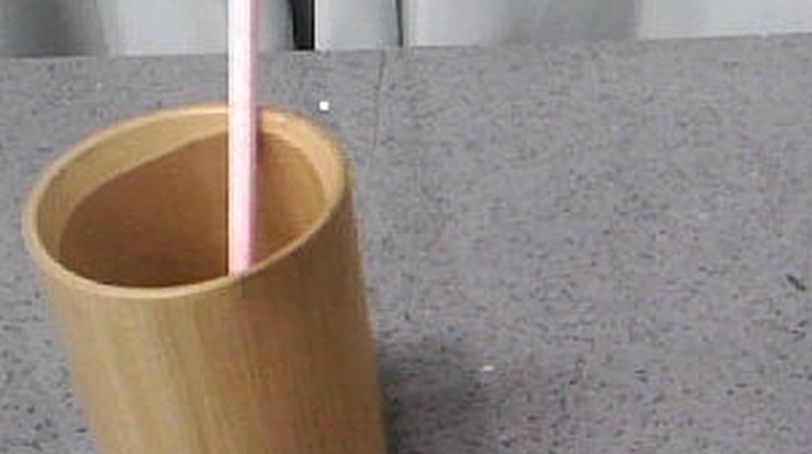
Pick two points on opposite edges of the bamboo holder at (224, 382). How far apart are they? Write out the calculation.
True size ≈ 7.5 cm
Edge pixels: (76, 382), (371, 338)
Size in pixels = sqrt((371 - 76)^2 + (382 - 338)^2) = 298 px
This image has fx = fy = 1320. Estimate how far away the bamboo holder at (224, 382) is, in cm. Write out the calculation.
Distance = focal length * true size / size in pixels = 1320 * 7.5 / 298 = 33.2 cm
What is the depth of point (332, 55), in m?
0.640
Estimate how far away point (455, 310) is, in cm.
49.3
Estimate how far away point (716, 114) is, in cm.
59.1
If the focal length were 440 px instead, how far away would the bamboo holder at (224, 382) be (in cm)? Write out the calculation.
Distance = focal length * true size / size in pixels = 440 * 7.5 / 298 = 11.1 cm
